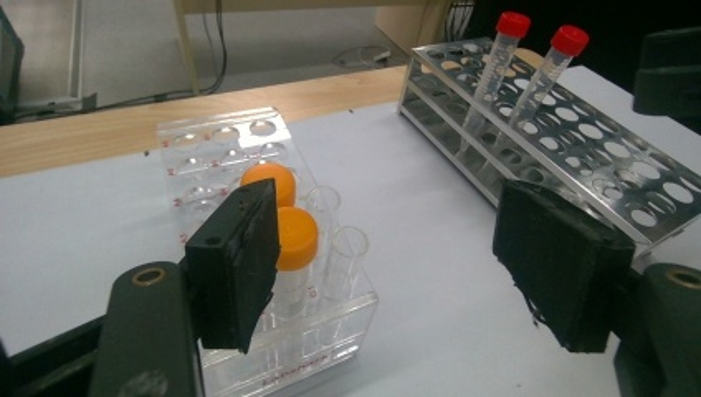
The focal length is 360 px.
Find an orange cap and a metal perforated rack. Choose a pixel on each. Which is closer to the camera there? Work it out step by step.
Orange cap: at (298, 230), depth ≈ 12.2 cm
Metal perforated rack: at (572, 153), depth ≈ 25.5 cm
Compare the depths: 12.2 < 25.5
Closer to the camera: orange cap
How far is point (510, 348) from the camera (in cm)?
23.0
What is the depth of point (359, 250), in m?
0.139
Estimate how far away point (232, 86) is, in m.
1.611
